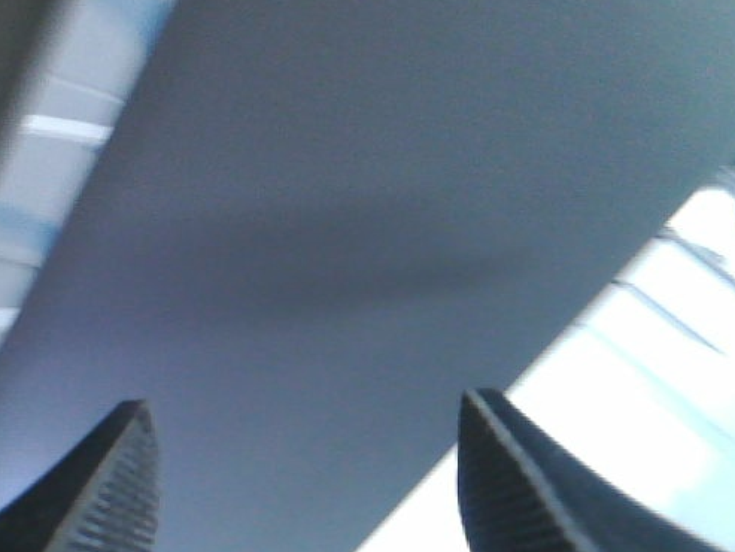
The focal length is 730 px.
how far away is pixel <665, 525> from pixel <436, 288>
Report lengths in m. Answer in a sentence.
The distance from pixel <436, 288> to pixel <665, 525> is 0.179 metres.
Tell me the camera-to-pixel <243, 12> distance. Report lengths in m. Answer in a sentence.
Measured from the camera, pixel <243, 12> is 0.167 metres away.
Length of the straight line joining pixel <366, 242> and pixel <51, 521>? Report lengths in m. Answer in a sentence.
The distance separating pixel <366, 242> and pixel <51, 521> is roughly 0.168 metres.
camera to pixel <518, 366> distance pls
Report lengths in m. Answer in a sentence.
The range from the camera to pixel <518, 366> is 0.284 metres.
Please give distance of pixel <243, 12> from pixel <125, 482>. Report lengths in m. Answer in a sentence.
Taking depth into account, pixel <243, 12> and pixel <125, 482> are 0.114 metres apart.
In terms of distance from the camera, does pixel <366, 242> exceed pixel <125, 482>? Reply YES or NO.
YES
